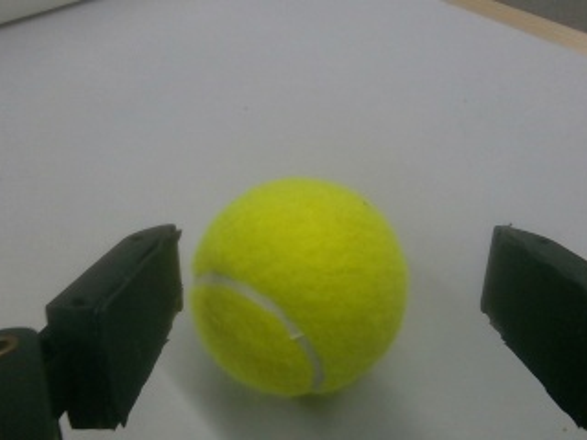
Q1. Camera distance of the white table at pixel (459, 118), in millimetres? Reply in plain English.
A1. The white table at pixel (459, 118) appears at a camera distance of 239 mm.

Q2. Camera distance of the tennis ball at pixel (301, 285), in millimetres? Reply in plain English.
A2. The tennis ball at pixel (301, 285) appears at a camera distance of 98 mm.

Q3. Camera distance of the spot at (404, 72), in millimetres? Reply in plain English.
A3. The spot at (404, 72) appears at a camera distance of 267 mm.

